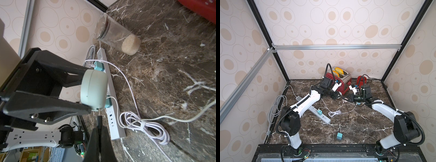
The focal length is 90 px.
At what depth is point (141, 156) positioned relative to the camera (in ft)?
0.833

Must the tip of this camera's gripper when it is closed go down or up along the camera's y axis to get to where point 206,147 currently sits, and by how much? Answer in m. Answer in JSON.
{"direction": "down", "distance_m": 0.057}

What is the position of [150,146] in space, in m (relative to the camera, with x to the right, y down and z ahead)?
(0.106, 0.154, 0.242)

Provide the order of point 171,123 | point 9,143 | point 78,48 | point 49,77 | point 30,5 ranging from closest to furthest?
point 49,77
point 171,123
point 9,143
point 30,5
point 78,48

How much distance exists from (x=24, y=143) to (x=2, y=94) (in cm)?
37.9

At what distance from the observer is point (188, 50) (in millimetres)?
219

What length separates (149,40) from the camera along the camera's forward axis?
0.305 metres

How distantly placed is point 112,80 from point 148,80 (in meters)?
0.173

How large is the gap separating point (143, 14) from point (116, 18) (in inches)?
7.74

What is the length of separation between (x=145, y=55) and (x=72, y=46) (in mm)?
541

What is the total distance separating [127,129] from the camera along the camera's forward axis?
303 millimetres

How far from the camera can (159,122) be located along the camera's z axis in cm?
23.5

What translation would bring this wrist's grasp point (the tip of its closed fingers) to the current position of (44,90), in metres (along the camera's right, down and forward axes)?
(-0.087, -0.036, 0.033)

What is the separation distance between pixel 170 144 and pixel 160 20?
0.309 m

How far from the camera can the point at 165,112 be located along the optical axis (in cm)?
23.1

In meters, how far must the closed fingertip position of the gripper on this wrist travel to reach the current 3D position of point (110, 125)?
0.250

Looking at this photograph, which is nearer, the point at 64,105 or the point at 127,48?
the point at 64,105

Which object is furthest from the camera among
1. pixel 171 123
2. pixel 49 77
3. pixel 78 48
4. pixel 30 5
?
pixel 78 48

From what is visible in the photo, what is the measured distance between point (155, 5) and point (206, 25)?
17.1cm

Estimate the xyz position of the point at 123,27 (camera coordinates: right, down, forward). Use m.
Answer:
(0.047, -0.154, 0.286)

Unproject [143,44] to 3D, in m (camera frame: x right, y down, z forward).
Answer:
(0.120, -0.116, 0.321)

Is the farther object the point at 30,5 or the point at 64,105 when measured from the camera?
the point at 30,5

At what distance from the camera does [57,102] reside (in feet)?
0.297

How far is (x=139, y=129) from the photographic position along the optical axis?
0.257 meters

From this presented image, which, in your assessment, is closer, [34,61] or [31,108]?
[31,108]

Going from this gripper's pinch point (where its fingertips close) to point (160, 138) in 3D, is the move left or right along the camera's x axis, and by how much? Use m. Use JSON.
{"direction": "right", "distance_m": 0.121}

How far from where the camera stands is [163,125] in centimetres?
22.9
